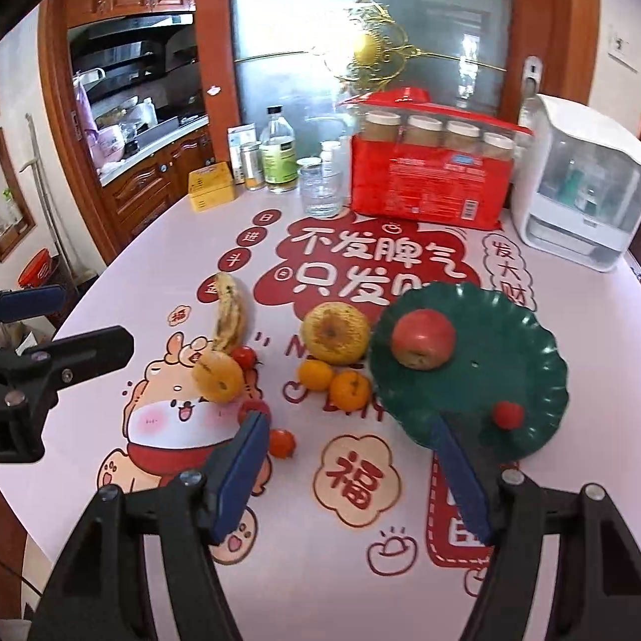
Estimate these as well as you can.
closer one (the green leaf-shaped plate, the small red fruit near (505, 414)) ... The small red fruit
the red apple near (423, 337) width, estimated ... 6cm
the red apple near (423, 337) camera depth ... 29cm
